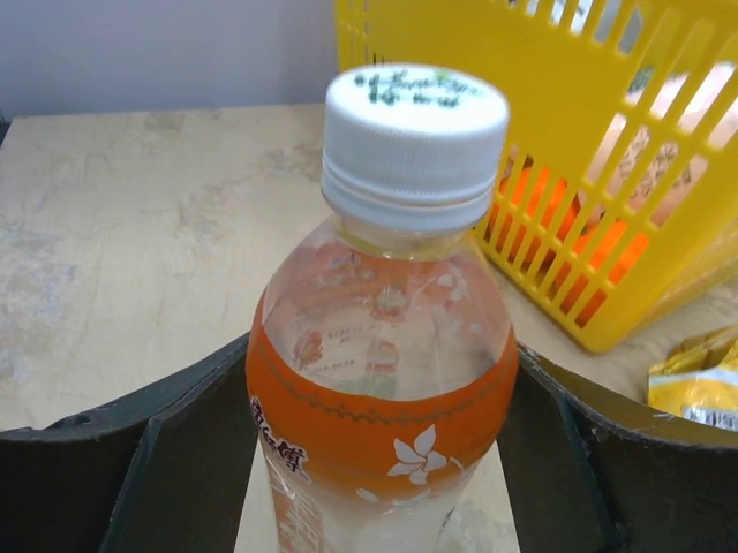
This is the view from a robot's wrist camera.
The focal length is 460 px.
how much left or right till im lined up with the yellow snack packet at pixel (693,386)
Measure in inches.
Right by 7.4 in
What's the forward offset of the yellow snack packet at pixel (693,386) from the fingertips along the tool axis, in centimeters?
Approximately 4.0 cm
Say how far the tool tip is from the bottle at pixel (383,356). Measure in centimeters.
Approximately 5.9 cm
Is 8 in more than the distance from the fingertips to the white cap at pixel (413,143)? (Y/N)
Y
